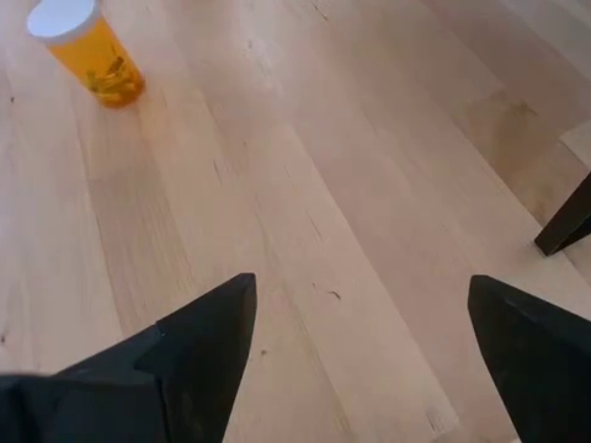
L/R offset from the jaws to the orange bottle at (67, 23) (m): left: 0.171
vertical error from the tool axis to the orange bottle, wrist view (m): up: 0.084
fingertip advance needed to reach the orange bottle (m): 0.172
